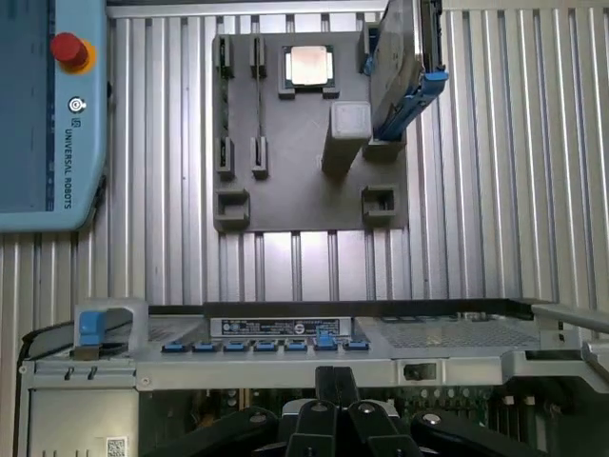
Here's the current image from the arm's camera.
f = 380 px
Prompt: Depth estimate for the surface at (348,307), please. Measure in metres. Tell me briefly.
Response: The depth of the surface at (348,307) is 0.382 metres.

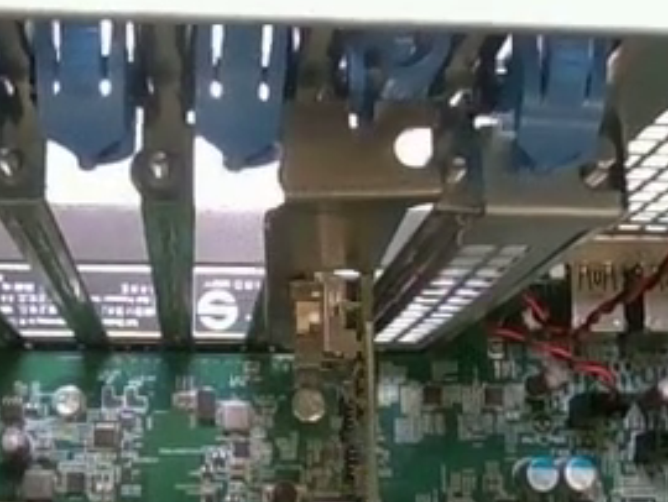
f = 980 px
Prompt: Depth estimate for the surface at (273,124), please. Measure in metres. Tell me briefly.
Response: The depth of the surface at (273,124) is 0.129 metres.

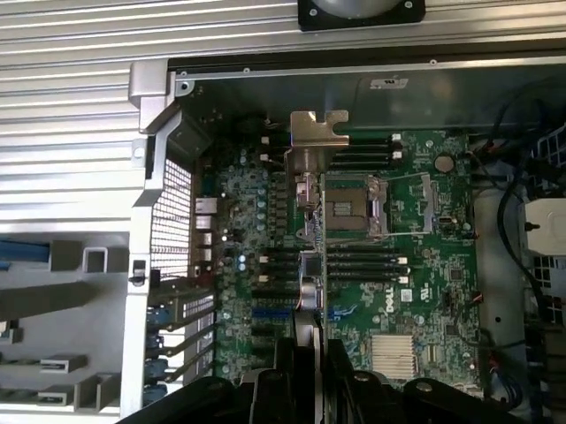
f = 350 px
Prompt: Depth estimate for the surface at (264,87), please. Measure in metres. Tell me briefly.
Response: The depth of the surface at (264,87) is 0.288 metres.

